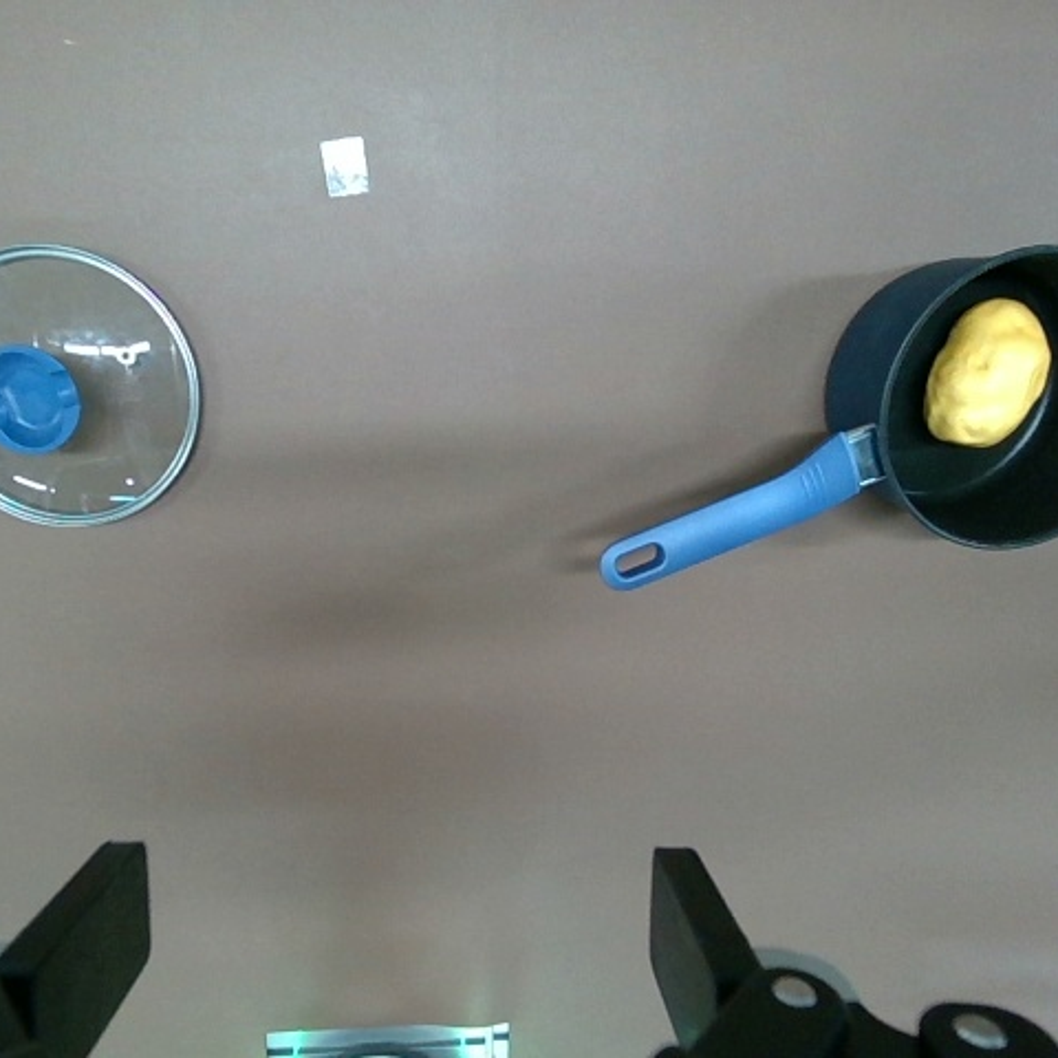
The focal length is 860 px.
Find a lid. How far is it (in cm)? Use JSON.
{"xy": [51, 369], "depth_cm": 47.0}
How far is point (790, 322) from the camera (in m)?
0.53
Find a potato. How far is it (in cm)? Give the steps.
Location: (988, 375)
Opposite edges: (955, 441), (1023, 305)
Apparent size = √((1023 − 955)² + (441 − 305)²) = 152 px
Actual size ≈ 8.6 cm
Distance = focal length × actual size / apparent size = 860 × 8.6 / 152 = 48.7 cm
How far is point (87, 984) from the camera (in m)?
0.12
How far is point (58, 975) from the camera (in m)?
0.12
